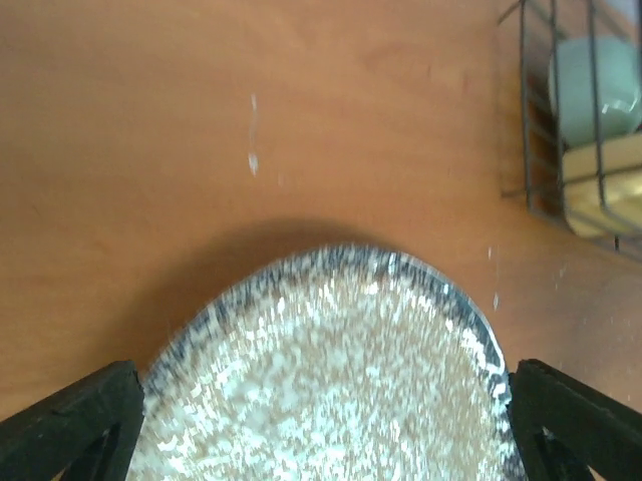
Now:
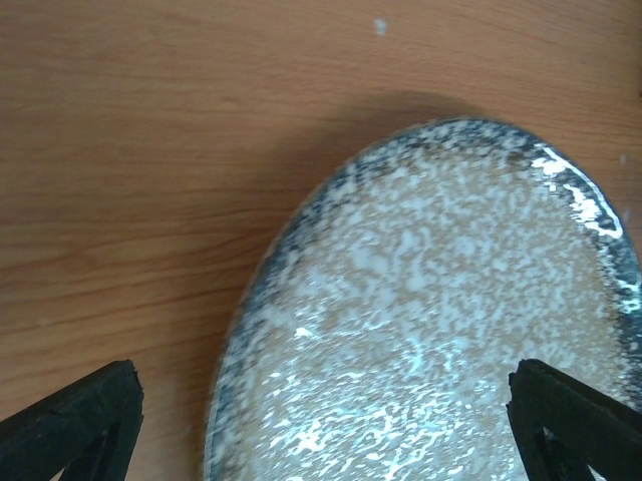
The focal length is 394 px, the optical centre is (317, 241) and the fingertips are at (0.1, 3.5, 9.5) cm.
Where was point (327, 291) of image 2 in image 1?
[195, 424]
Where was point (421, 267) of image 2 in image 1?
[293, 384]
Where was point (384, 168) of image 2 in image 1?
[248, 301]
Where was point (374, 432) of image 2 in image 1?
out of view
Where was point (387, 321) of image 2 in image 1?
[259, 443]
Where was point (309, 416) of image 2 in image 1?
out of view
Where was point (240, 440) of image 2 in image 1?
out of view
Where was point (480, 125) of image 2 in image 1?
[342, 251]
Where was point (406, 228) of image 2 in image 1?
[276, 351]
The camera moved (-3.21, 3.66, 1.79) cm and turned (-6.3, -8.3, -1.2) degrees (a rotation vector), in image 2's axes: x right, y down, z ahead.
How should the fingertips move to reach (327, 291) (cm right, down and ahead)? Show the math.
Same point in image 1: (195, 424)
Lens distortion: small
With the camera's turn undone = (195, 424) rotated by (6.3, 8.3, 1.2) degrees = (256, 367)
Parallax in y = 367 - 291 = 76 px
Pixels from centre = 367 - 241 = 126 px
Depth = (focal length · move down - pixels from centre · move ahead) / parallax = (394 · 3.66 - 126 · 1.79) / 76 = (1442.04 - 225.54) / 76 = 1216.5 / 76 = 16.0 cm
Right of the camera = (x - centre x) · depth / focal length = (327 - 317) · 16.0 / 394 = 0.4 cm
Down from the camera = (y - centre y) · depth / focal length = (291 - 241) · 16.0 / 394 = 2.0 cm
Offset = (right, down, depth) - fingertips = (0.4, 2.0, 16.0) - (0.1, 3.5, 9.5) = (0.3, -1.5, 6.5) cm
If I closed now, would that point be between the fingertips? no
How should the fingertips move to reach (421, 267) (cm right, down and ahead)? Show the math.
Same point in image 1: (293, 384)
Lens distortion: small
With the camera's turn undone = (293, 384) rotated by (6.3, 8.3, 1.2) degrees = (348, 337)
Parallax in x = 348 - 421 = -73 px
Pixels from centre = 348 - 317 = 31 px
Depth = (focal length · move right - pixels from centre · move ahead) / parallax = (394 · (-3.21) - 31 · 1.79) / (-73) = (-1264.74 - 55.49) / (-73) = -1320.23 / (-73) = 18.1 cm
Right of the camera = (x - centre x) · depth / focal length = (421 - 317) · 18.1 / 394 = 4.8 cm
Down from the camera = (y - centre y) · depth / focal length = (267 - 241) · 18.1 / 394 = 1.2 cm
Offset = (right, down, depth) - fingertips = (4.8, 1.2, 18.1) - (0.1, 3.5, 9.5) = (4.7, -2.3, 8.6) cm
If I closed now, would that point be between the fingertips? no
